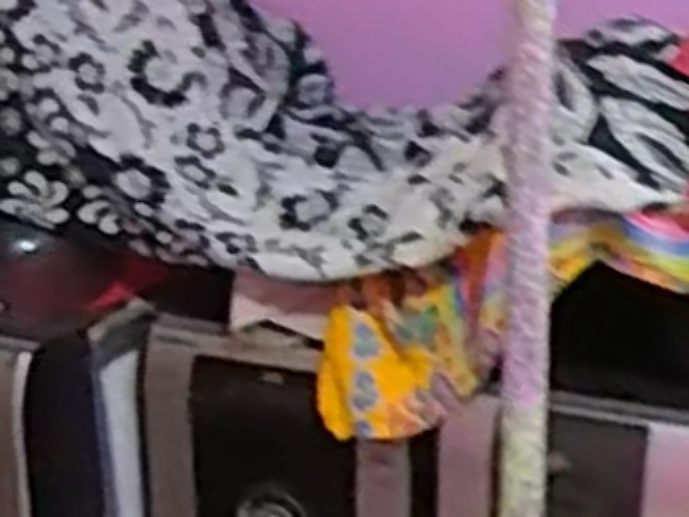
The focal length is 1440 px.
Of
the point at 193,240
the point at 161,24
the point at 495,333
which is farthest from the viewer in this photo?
the point at 161,24

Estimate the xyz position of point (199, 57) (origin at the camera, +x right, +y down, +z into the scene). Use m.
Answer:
(-0.124, -0.172, 1.256)

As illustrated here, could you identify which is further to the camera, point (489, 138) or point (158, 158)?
point (158, 158)

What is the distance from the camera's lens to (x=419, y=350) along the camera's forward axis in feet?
3.564

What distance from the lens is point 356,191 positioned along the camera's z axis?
112.2cm

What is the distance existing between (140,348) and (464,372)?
0.297 m

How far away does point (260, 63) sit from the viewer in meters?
1.313

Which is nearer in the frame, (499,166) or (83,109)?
(499,166)

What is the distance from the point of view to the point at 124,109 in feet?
3.870

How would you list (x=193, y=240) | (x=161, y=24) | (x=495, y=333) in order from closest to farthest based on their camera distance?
(x=495, y=333)
(x=193, y=240)
(x=161, y=24)

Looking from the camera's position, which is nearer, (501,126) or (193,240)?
(501,126)

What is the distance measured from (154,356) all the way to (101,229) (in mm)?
112

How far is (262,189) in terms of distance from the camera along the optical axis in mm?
1173

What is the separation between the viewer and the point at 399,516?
113.7 cm

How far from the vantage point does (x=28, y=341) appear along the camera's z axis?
120.5cm

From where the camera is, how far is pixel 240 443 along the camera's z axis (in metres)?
1.170

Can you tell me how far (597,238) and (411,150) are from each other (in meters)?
0.183

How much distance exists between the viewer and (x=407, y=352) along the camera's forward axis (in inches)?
42.90

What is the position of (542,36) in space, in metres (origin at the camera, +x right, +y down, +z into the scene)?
(0.022, -0.025, 0.159)

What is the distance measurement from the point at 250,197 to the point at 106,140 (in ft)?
0.398

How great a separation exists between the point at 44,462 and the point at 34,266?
0.162 m

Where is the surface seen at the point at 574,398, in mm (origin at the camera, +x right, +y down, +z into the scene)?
(160, 97, 993)

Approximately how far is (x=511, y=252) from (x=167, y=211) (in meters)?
0.290
